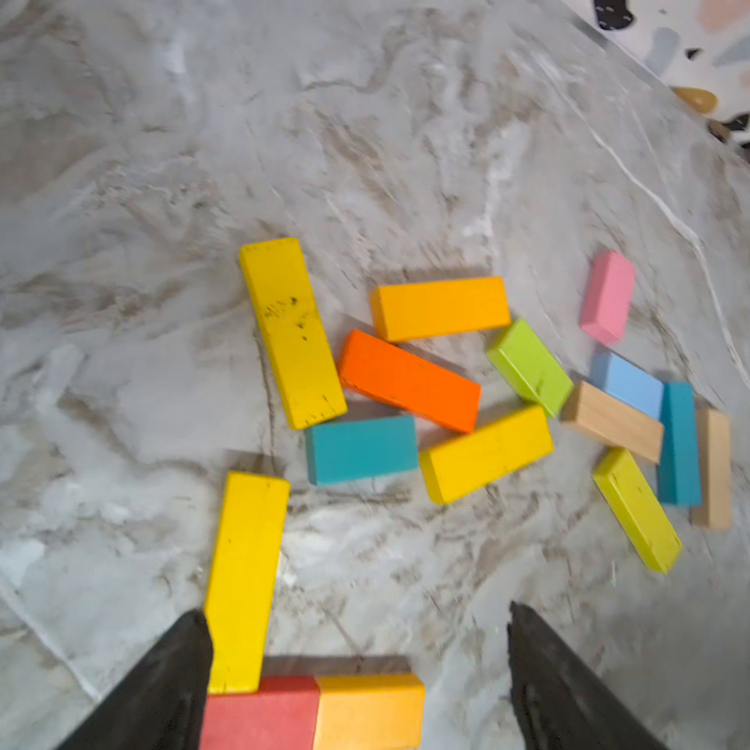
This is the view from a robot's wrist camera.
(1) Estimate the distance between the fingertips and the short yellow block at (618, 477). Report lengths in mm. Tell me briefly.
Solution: Estimated at 275 mm.
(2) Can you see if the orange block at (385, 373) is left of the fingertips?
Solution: no
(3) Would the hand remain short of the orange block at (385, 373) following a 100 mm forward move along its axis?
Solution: yes
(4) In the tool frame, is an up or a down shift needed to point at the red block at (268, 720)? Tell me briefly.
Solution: Move down.
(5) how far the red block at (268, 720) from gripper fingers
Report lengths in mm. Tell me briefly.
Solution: About 143 mm.
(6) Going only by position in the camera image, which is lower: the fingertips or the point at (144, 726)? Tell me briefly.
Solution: In the camera image, the point at (144, 726) appears lower than the fingertips.
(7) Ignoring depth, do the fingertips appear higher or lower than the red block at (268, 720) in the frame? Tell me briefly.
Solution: In the frame, the fingertips appear higher than the red block at (268, 720).
